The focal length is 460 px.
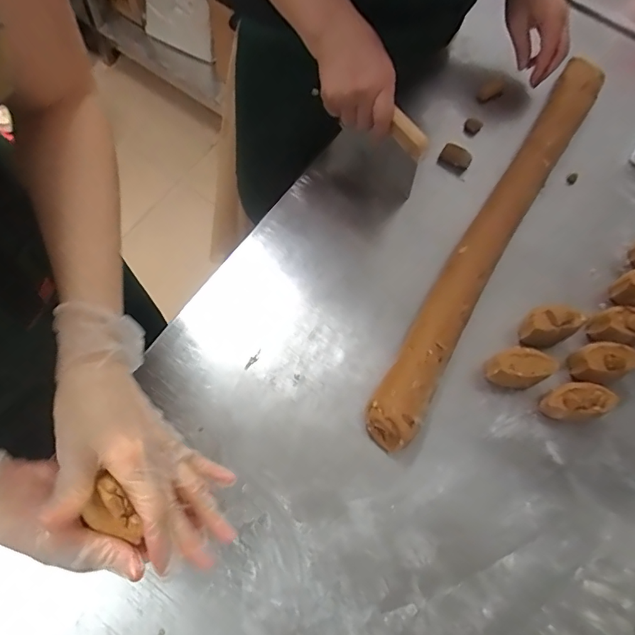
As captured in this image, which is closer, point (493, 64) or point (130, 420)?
point (130, 420)

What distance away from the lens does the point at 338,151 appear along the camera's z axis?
2.323 feet

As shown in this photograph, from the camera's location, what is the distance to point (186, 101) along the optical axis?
1606mm

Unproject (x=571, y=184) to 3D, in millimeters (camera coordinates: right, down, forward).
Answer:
(344, -176, 707)

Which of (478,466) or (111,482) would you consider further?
(478,466)

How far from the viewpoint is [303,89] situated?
684 millimetres

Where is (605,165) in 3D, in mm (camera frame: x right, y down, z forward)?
(389, -200, 711)

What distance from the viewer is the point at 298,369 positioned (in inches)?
21.17

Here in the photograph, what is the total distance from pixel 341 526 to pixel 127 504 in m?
0.265

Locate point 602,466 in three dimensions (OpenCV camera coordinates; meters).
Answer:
(0.316, 0.174, 0.535)

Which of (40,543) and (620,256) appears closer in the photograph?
(40,543)

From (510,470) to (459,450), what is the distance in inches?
2.37

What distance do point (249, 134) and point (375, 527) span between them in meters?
0.646

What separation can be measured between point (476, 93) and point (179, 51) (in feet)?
3.982

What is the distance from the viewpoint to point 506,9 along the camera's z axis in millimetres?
727

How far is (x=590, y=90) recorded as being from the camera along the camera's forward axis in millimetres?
721

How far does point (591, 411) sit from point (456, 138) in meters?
0.406

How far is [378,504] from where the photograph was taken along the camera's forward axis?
49.2cm

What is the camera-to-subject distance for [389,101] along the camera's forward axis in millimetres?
561

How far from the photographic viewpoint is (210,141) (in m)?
1.630

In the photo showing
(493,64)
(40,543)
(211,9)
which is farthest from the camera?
(211,9)

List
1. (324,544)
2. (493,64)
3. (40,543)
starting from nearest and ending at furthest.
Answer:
(40,543) < (324,544) < (493,64)
